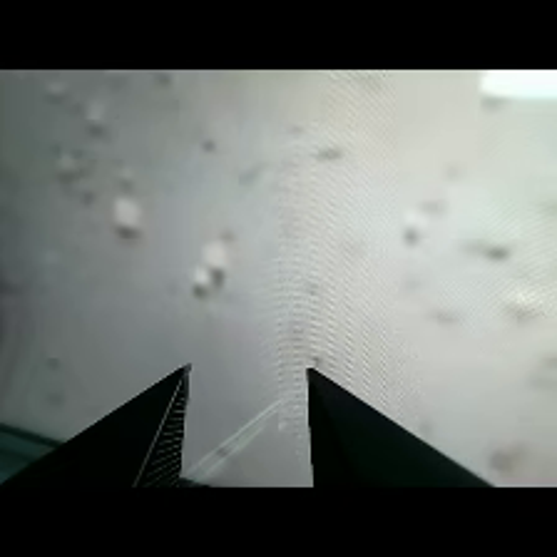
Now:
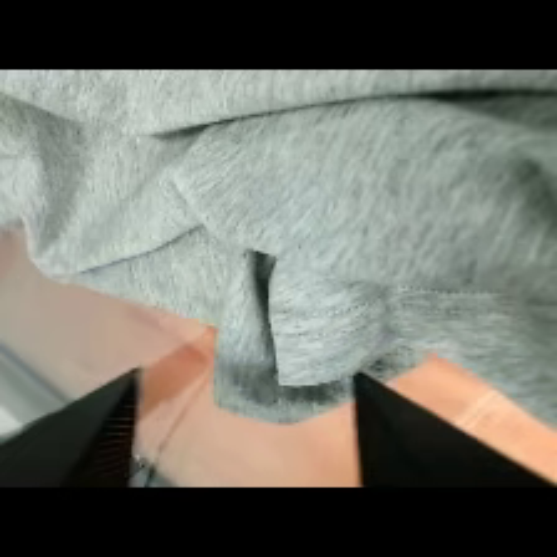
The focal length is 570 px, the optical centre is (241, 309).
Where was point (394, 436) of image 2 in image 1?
on the gripper
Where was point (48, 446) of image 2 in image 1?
on the gripper
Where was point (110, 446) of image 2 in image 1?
on the gripper
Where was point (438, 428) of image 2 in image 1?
on the gripper
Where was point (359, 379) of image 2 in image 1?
on the gripper
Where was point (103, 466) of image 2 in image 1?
on the gripper
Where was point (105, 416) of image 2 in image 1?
on the gripper
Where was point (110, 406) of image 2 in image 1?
on the gripper
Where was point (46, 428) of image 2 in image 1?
on the gripper
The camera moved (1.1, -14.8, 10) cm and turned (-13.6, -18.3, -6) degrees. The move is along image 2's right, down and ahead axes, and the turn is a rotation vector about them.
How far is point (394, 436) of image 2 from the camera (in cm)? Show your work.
In image 1: it moves with the camera, so can't triangulate
Estimated depth ~ 15.4 cm
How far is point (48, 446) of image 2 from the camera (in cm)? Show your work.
In image 1: it moves with the camera, so can't triangulate
Estimated depth ~ 13.4 cm
